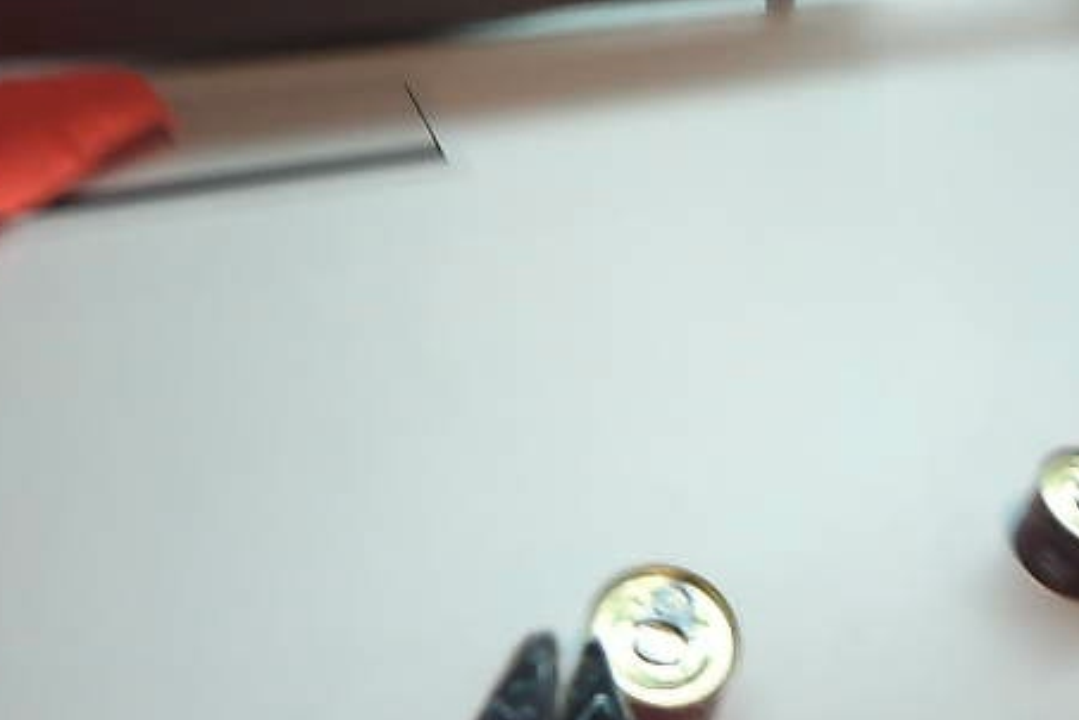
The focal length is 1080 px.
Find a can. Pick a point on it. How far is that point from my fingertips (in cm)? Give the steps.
Where the fingertips would meet: pixel (564, 682), depth ≈ 9.5 cm
Can: pixel (663, 625), depth ≈ 37.9 cm
Ahead = object depth − fingertip depth = 37.9 − 9.5 = 28.4 cm
Right of the fingertips ≈ 0.7 cm
Down from the fingertips ≈ 9.4 cm
Distance = √(ahead² + right² + down²) = √(28.4² + 0.7² + 9.4²) = 29.9 cm
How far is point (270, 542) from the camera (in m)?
0.429
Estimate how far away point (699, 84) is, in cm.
76.1
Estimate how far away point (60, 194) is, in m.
0.579
